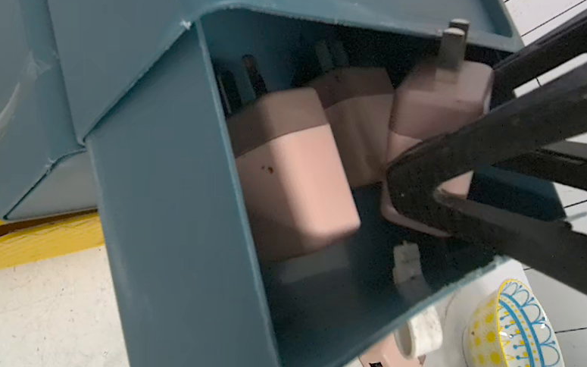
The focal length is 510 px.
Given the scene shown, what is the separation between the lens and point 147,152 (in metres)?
0.12

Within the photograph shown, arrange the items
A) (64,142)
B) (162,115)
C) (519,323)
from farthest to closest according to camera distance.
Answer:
(519,323) → (64,142) → (162,115)

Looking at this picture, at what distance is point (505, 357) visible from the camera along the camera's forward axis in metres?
0.50

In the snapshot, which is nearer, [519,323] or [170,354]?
[170,354]

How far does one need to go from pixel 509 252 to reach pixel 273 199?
0.219ft

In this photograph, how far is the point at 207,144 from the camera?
0.11 meters

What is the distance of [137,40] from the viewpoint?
11.5cm

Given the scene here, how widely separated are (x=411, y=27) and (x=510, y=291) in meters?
0.47

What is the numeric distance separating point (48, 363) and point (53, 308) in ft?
0.08

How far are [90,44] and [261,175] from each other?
5.9 centimetres

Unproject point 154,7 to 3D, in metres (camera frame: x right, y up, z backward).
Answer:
(-0.032, 0.038, -0.110)

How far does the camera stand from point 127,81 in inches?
4.65

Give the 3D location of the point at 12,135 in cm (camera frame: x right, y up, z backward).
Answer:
(-9.9, 1.6, -16.7)

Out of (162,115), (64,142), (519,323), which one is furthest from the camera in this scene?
(519,323)

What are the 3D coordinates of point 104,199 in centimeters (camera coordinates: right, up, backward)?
(-5.2, -0.4, -13.5)

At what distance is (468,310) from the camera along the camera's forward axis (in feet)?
1.95

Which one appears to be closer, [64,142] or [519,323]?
[64,142]

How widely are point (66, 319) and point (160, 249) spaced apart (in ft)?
0.60

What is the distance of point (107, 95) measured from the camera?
0.411 ft

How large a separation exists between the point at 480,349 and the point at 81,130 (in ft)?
1.55

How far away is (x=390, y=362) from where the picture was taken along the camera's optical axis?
0.43 metres

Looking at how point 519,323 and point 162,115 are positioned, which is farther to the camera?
point 519,323

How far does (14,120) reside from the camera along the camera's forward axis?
0.538 ft
